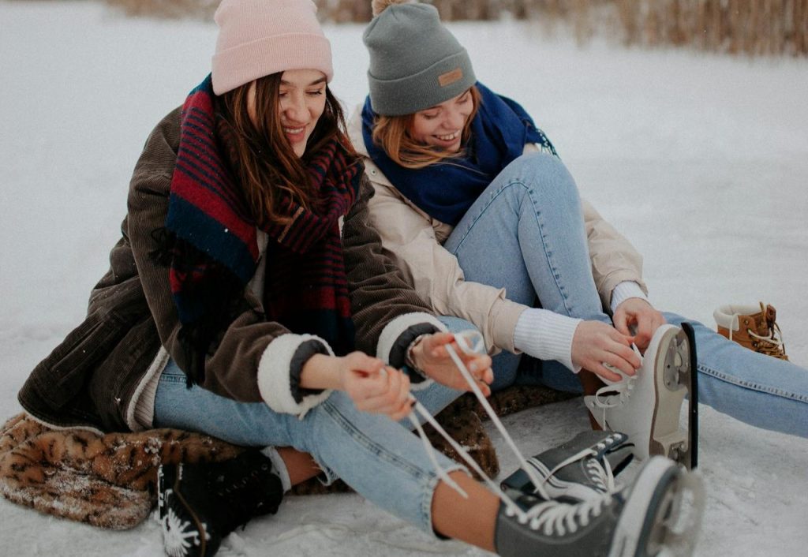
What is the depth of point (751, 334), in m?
2.23
